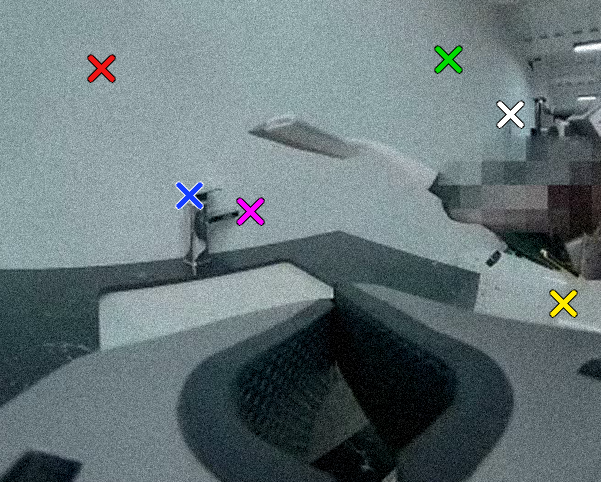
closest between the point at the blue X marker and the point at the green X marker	The point at the blue X marker
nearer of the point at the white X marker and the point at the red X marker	The point at the red X marker
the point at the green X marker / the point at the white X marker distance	123 centimeters
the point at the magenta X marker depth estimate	74 centimeters
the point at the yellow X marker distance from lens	109 centimeters
